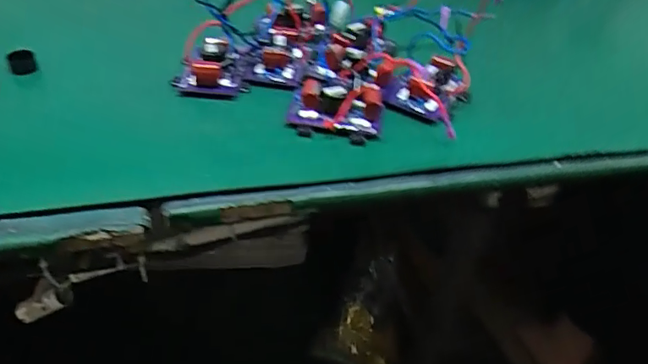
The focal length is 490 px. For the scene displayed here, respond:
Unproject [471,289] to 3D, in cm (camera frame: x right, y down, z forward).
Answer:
(26.3, 19.2, 87.7)

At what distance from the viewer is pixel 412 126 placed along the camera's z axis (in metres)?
0.517

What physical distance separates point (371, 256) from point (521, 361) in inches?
13.31

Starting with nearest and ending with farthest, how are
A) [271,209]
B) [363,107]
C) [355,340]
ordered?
[271,209] < [363,107] < [355,340]

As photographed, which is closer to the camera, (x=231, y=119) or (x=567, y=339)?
(x=231, y=119)

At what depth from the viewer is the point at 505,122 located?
0.561 meters

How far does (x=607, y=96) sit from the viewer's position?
57.9cm

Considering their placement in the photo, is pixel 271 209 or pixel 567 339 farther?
pixel 567 339

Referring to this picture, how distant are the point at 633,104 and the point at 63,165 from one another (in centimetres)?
84.8

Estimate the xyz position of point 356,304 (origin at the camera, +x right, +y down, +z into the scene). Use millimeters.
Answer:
(70, 264, 1064)

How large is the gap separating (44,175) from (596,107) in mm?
846

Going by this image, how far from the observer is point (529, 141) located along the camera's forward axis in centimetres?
56.6

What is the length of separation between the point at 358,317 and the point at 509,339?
0.312m

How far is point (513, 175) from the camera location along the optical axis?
478mm

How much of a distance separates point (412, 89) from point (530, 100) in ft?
0.445

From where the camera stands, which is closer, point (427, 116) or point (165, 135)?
point (427, 116)

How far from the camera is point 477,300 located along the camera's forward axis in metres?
0.879

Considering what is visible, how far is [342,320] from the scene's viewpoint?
105.9 centimetres

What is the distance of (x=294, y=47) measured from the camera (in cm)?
60.0

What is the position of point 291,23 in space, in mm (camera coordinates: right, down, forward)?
(-42, -204, 634)

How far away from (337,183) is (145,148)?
414 mm

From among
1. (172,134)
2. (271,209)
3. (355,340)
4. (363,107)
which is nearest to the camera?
(271,209)

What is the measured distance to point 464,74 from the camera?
1.856ft
